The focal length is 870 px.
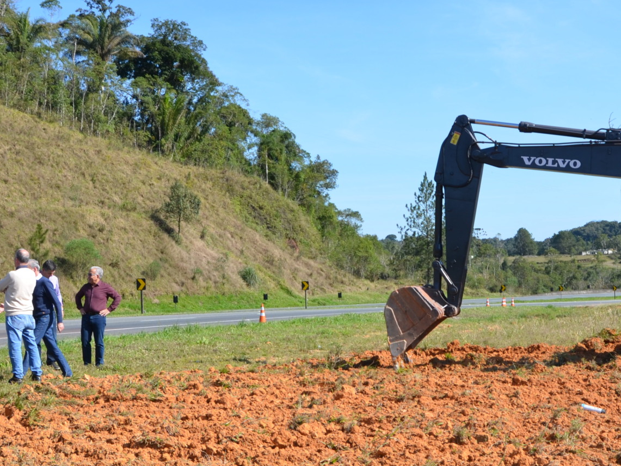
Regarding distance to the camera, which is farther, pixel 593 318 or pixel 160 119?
pixel 160 119

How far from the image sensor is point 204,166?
205ft

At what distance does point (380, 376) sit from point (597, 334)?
23.7ft

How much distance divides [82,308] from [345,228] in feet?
203

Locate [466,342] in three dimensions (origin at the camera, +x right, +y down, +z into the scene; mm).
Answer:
(2999, 2103, 16398)

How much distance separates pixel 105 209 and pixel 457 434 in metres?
41.5

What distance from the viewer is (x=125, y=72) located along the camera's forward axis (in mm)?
73830

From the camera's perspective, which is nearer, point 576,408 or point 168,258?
point 576,408

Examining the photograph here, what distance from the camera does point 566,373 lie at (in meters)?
10.9

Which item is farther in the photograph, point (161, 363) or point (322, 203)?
point (322, 203)

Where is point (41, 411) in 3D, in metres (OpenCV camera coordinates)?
(-2.81, 1.88, 9.29)

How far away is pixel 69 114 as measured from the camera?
200ft

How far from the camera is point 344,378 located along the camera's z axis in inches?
444

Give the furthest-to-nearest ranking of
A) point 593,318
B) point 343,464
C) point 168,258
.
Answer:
1. point 168,258
2. point 593,318
3. point 343,464

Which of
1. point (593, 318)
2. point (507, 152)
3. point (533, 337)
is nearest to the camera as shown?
point (507, 152)

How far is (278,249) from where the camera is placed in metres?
56.5

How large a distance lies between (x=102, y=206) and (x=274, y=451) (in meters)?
42.0

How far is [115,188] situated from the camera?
5012 centimetres

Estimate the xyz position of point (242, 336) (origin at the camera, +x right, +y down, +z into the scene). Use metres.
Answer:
(-1.49, 2.33, 19.41)

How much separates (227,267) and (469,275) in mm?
33432

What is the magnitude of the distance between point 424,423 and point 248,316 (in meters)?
25.2

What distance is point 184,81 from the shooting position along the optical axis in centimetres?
7380

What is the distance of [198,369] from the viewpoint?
517 inches
